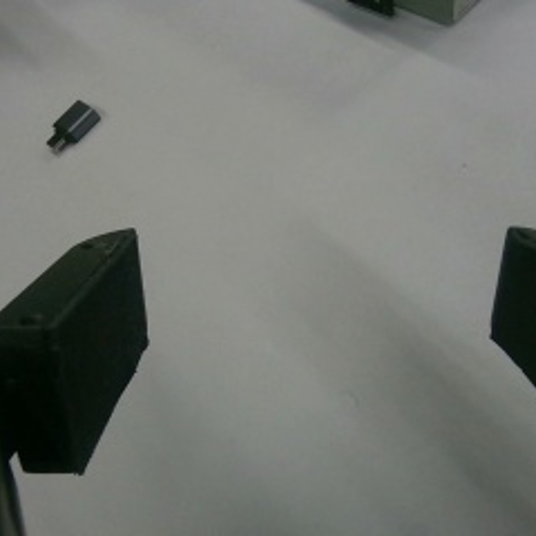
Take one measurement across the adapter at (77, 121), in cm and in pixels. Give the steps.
True size ≈ 2.5 cm
Edges: (53, 146), (91, 108)
Size in the image = √((91 − 53)² + (146 − 108)²) = 54 px
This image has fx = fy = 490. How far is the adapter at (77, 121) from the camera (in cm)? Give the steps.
Depth = focal length × true size / size in the image = 490 × 2.5 / 54 = 22.7 cm
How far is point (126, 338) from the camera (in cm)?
9.3
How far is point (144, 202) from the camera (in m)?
0.20
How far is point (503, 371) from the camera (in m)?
0.13
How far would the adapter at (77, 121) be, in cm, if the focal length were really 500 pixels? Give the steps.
Depth = focal length × true size / size in the image = 500 × 2.5 / 54 = 23.1 cm
